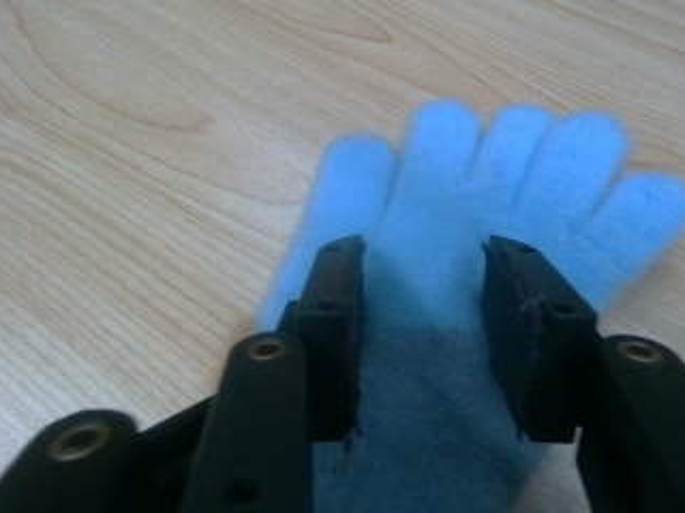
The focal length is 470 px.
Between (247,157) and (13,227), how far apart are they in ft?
0.21

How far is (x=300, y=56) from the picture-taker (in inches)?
5.96

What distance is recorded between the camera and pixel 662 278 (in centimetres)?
11.0

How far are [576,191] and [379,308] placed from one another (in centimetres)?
5.3

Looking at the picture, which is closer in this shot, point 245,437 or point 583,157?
point 245,437

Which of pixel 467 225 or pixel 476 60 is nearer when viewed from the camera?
pixel 467 225

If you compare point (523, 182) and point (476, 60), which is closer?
point (523, 182)

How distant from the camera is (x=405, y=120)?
0.450ft

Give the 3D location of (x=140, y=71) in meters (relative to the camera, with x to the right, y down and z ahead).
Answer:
(-0.064, -0.059, 0.152)

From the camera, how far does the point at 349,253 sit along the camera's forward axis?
0.09 metres

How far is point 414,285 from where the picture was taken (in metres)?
0.10

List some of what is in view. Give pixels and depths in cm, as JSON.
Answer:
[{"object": "light blue glove", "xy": [523, 161], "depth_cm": 11.0}]

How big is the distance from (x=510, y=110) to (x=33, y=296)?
0.14 m

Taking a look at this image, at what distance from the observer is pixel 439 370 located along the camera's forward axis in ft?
0.29

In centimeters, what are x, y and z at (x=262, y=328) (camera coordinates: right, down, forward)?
(-1.9, 1.7, 11.2)

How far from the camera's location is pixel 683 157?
12.6 cm

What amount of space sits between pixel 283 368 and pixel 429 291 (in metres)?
0.04

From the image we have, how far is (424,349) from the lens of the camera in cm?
9.1
